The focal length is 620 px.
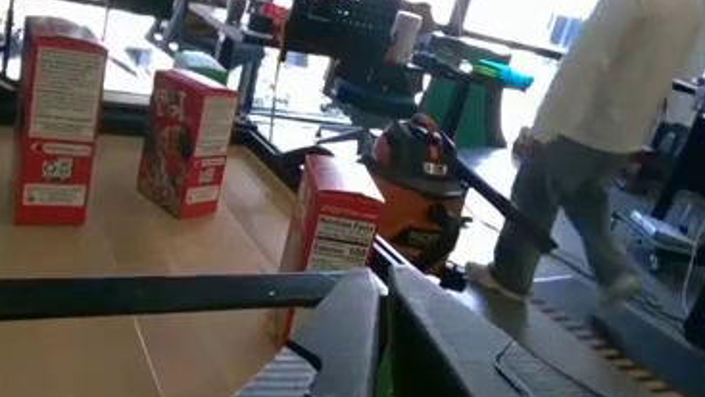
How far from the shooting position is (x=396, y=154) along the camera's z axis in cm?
246.5

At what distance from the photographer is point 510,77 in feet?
10.51

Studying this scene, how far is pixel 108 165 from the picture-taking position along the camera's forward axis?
636 mm

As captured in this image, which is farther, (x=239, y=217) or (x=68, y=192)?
(x=239, y=217)

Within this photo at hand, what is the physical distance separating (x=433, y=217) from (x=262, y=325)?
2.00 metres

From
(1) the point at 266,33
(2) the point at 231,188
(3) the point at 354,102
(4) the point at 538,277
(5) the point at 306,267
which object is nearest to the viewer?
(5) the point at 306,267

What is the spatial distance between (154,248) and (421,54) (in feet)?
8.72

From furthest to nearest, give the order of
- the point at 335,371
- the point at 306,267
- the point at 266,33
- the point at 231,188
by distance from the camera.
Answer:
the point at 266,33
the point at 231,188
the point at 306,267
the point at 335,371

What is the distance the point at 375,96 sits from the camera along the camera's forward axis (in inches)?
148.80

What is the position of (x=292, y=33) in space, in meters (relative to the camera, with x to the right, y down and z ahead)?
(-0.245, -0.676, 2.533)

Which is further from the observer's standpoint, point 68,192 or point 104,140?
point 104,140

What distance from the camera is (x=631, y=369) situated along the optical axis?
2359mm

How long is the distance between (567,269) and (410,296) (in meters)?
3.27

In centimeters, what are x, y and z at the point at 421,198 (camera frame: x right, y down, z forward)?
(26.1, -0.1, 239.9)

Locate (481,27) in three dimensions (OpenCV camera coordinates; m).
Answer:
(0.964, -1.288, 4.708)

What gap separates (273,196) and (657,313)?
2.76 meters

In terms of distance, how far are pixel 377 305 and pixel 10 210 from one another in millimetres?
388

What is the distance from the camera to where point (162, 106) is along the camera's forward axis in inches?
21.98

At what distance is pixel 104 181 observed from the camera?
59.7cm

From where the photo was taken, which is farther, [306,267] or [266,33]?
[266,33]

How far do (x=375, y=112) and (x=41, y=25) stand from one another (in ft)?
11.55

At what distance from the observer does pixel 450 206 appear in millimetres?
2388

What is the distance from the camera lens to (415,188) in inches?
94.31
